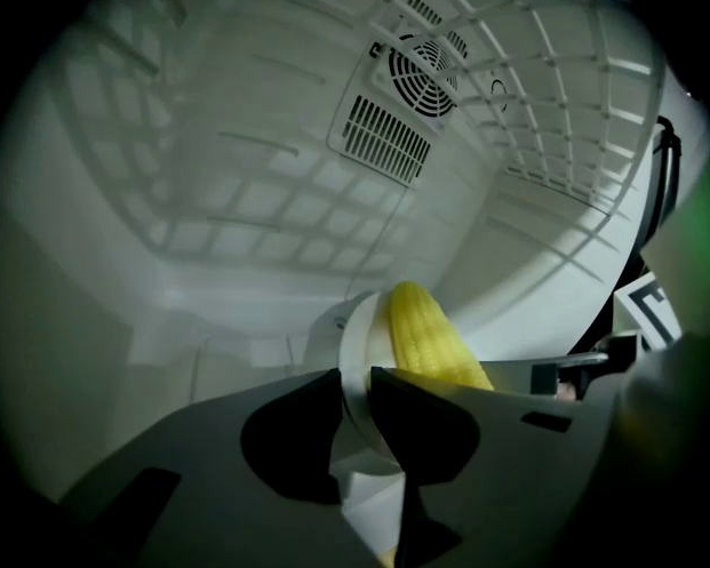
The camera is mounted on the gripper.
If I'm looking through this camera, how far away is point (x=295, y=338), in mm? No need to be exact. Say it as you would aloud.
one hundred thirty-eight millimetres
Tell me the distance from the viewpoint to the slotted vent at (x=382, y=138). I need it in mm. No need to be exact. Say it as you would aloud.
one hundred twenty-two millimetres
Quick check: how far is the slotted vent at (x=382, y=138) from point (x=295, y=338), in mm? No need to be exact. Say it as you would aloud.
one hundred eighty-eight millimetres
